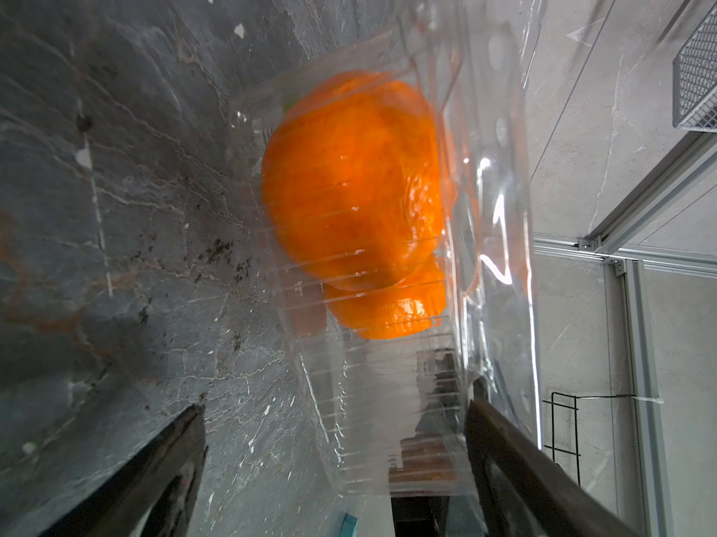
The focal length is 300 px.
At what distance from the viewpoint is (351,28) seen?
215 millimetres

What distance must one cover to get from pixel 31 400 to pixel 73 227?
0.040m

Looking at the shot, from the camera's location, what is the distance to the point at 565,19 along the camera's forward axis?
13.91 inches

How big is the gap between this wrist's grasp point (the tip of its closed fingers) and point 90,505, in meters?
0.061

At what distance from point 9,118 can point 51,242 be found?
0.025m

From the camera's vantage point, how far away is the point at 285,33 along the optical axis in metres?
0.140

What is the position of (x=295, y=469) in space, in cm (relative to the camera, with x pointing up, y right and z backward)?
(-15.0, -5.1, -24.3)

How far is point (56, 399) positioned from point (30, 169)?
53mm

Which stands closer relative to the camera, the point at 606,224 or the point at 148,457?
the point at 148,457

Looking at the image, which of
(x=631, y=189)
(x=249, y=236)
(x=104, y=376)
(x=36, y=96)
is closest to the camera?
(x=36, y=96)

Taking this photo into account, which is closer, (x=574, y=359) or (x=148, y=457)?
(x=148, y=457)

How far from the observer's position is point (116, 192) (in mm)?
78

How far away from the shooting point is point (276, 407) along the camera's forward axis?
0.193 meters

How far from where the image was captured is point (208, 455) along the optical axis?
13.5cm

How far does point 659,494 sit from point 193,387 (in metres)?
0.765

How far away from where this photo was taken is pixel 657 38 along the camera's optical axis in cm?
35.5

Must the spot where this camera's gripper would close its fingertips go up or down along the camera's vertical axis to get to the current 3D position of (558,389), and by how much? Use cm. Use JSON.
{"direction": "down", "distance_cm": 17.8}

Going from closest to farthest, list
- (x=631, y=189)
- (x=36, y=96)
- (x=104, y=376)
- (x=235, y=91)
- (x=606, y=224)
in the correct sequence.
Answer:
(x=36, y=96) → (x=104, y=376) → (x=235, y=91) → (x=631, y=189) → (x=606, y=224)

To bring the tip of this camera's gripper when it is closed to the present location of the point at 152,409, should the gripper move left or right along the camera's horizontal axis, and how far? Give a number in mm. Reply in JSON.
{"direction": "left", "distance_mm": 65}

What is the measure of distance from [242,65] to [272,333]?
0.126m

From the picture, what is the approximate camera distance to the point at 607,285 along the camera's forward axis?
27.13 inches

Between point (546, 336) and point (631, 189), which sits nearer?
point (631, 189)

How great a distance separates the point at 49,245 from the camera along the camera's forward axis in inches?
2.58

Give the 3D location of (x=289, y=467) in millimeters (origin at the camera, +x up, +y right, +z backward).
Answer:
(-141, -53, -230)

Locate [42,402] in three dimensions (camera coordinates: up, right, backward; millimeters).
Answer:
(-31, -78, -69)

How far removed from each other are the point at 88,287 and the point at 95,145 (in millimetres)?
35

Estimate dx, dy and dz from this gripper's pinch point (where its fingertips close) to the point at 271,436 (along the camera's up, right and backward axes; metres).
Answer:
(-0.053, -0.049, -0.096)
